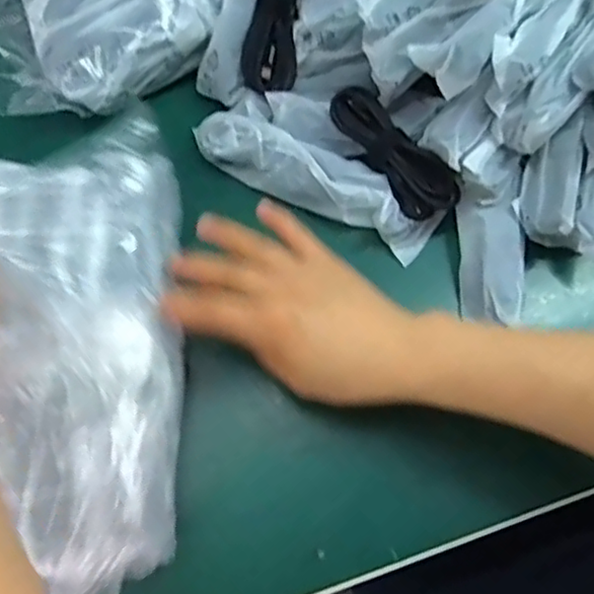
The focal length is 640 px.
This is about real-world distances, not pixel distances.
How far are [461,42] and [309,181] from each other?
5.05 inches

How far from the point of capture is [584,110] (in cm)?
43.2

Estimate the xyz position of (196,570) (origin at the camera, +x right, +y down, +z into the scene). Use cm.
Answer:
(-6.2, 16.8, 38.3)

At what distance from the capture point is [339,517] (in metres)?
0.398

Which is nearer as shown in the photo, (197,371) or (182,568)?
(182,568)

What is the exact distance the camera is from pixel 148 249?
40.9 centimetres

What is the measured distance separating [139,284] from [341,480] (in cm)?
17.8

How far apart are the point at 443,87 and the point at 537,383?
0.206 m

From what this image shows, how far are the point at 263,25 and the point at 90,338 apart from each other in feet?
0.815

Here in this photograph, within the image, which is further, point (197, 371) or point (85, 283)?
point (197, 371)

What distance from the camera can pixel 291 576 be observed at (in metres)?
0.383

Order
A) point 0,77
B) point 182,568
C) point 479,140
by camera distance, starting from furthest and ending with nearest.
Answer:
point 0,77
point 479,140
point 182,568

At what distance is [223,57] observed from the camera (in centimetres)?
47.2

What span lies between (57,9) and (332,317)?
0.308 m

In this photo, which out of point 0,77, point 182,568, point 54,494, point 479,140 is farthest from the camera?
point 0,77

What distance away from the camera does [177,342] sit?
1.352 feet

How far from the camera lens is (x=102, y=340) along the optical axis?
377 millimetres

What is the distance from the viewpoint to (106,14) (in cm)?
47.1

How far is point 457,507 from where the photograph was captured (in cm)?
38.9

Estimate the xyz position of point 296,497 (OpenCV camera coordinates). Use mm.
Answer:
(-1, 129, 404)

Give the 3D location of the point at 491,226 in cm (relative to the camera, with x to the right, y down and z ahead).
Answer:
(12.8, -4.6, 42.9)

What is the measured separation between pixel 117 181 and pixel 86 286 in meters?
0.070

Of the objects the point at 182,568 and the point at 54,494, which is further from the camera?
the point at 182,568
